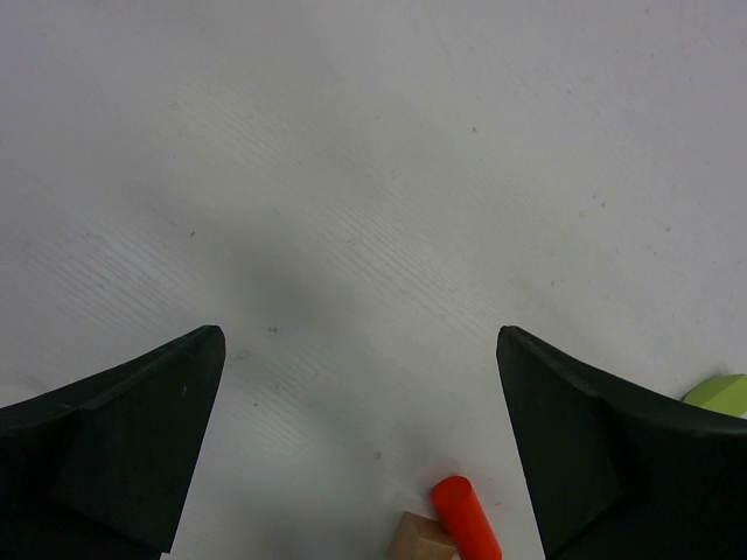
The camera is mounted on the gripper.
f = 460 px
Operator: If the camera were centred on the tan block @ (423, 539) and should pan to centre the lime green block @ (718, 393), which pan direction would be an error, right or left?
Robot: Left
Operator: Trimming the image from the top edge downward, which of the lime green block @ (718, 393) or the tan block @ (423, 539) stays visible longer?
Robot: The tan block
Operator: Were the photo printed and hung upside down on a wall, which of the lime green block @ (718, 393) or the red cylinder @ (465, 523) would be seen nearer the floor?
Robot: The lime green block
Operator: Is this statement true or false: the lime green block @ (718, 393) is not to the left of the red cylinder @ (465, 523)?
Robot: True
